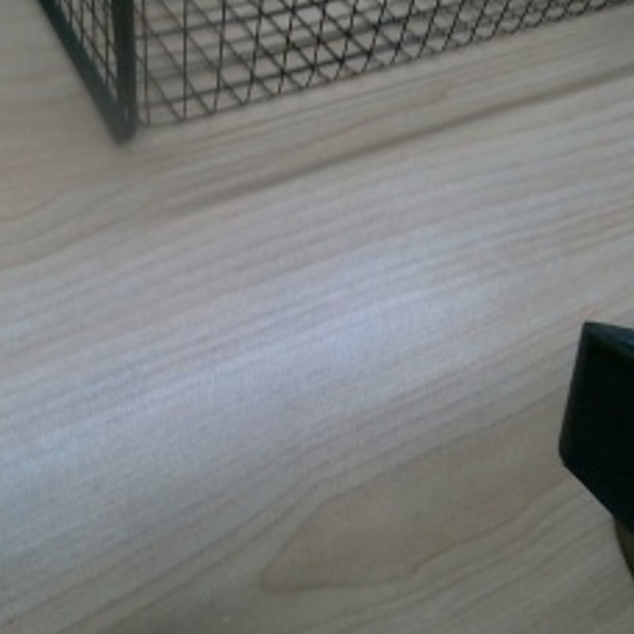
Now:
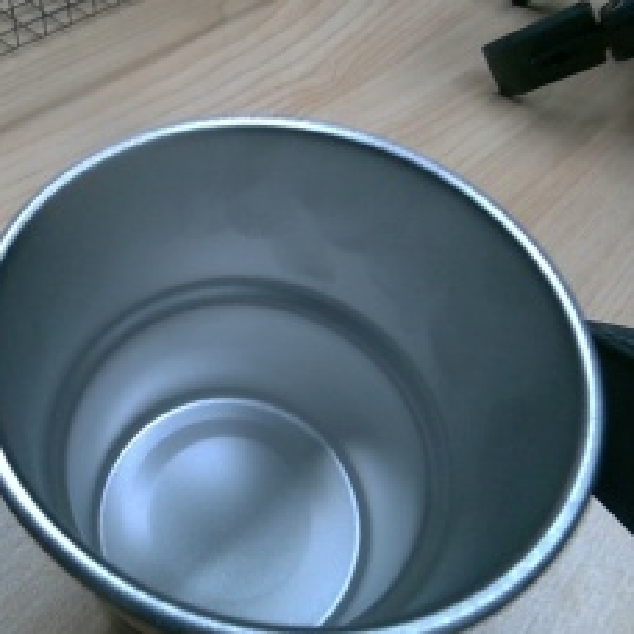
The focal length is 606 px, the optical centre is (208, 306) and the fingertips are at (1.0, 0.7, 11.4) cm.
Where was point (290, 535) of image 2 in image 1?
out of view
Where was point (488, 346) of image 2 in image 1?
out of view
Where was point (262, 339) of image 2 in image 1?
out of view
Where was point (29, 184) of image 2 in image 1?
[512, 174]
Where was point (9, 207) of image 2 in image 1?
[497, 191]
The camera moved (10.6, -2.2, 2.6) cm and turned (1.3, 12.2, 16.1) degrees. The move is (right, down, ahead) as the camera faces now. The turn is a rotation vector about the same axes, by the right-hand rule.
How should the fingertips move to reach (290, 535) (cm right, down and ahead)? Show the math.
Same point in image 1: out of view, so can't triangulate
Depth by eye ≈ 13.5 cm
Right of the camera = (x - centre x) * depth / focal length = (290 - 208) * 13.5 / 606 = 1.8 cm
Down from the camera = (y - centre y) * depth / focal length = (535 - 306) * 13.5 / 606 = 5.1 cm
Offset = (right, down, depth) - fingertips = (1.8, 5.1, 13.5) - (1.0, 0.7, 11.4) = (0.8, 4.4, 2.1) cm
Is that point where the fingertips would close? no
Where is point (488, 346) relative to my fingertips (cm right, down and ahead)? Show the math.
Same point in image 1: out of view, so can't triangulate
Depth by eye ≈ 8.3 cm
Right of the camera = (x - centre x) * depth / focal length = (488 - 208) * 8.3 / 606 = 3.8 cm
Down from the camera = (y - centre y) * depth / focal length = (346 - 306) * 8.3 / 606 = 0.5 cm
Offset = (right, down, depth) - fingertips = (3.8, 0.5, 8.3) - (1.0, 0.7, 11.4) = (2.8, -0.2, -3.1) cm
Is that point where the fingertips would close? maybe
